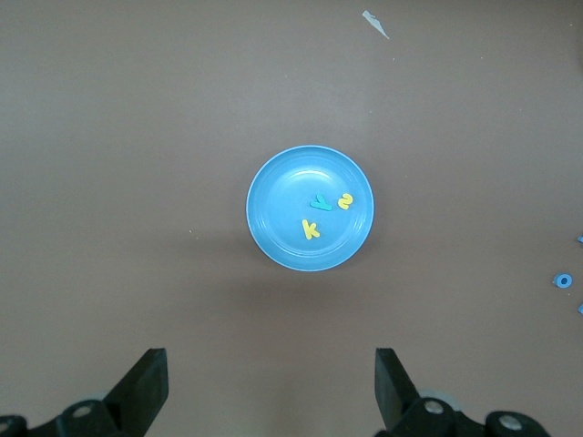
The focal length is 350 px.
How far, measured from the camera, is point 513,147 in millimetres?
558

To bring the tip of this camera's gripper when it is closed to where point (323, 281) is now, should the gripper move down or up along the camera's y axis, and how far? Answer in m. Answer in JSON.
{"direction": "down", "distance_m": 0.037}

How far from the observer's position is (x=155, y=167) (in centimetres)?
56.0

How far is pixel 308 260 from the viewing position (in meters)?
0.57

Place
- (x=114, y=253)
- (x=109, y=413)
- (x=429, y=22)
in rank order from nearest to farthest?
1. (x=109, y=413)
2. (x=429, y=22)
3. (x=114, y=253)

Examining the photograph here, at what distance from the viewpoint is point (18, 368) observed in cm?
61.1

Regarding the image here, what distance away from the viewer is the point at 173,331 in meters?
0.60

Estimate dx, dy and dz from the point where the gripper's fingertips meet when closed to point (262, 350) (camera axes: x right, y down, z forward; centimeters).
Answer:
(-4.4, 16.0, 44.4)

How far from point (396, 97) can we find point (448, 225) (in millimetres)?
222

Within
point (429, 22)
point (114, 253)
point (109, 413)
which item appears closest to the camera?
point (109, 413)

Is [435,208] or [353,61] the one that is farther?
[435,208]

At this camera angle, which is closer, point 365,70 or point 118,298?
point 365,70

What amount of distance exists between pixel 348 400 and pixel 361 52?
0.58m

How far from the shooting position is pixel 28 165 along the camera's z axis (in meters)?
0.56

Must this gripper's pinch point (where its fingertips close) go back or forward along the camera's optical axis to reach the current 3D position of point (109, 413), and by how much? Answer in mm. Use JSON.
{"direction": "back", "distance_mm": 58}

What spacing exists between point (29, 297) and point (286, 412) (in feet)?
1.59

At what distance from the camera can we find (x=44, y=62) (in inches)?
21.06

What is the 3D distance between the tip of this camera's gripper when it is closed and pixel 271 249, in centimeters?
39.7

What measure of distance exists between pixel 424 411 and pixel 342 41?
1.785 ft

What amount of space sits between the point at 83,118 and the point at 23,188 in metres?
0.15

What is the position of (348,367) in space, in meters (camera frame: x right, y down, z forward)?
(0.094, 0.253, 0.614)

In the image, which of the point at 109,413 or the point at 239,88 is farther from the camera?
the point at 239,88

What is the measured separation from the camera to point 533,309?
0.60 metres

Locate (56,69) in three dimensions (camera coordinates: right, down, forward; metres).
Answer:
(-0.364, -0.235, 0.537)

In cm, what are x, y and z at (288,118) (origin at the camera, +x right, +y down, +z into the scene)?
(-0.9, -16.2, 55.0)

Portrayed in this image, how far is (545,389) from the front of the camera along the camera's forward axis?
0.62 meters

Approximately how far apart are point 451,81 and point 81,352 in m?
0.76
